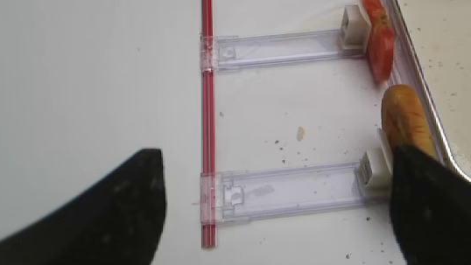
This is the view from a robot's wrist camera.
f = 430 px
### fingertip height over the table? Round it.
About 21 centimetres

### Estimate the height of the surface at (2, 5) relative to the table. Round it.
About 0 centimetres

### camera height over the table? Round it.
About 33 centimetres

